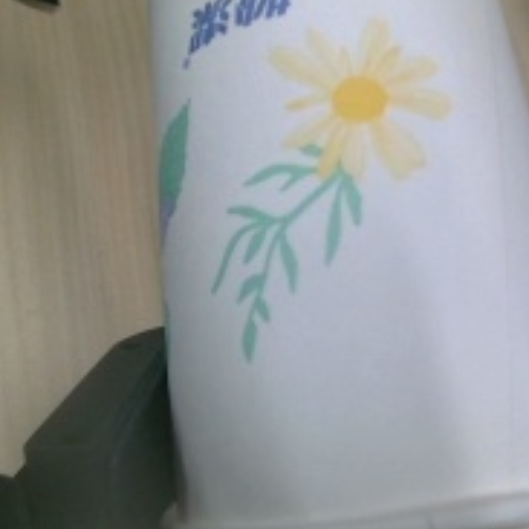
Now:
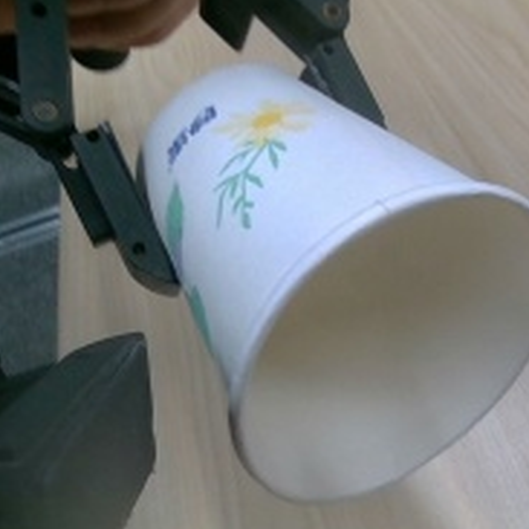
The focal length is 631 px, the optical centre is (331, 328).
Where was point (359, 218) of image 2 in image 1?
moved
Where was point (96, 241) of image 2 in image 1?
moved
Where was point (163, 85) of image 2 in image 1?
out of view
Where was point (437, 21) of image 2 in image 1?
out of view
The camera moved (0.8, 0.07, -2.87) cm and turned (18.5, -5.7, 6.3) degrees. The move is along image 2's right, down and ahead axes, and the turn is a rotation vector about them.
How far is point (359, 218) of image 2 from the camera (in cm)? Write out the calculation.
In image 1: it moved, so can't triangulate
Depth by eye ~ 8.4 cm
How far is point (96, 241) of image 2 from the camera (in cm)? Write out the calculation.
In image 1: it moved, so can't triangulate
Depth by eye ~ 13.9 cm
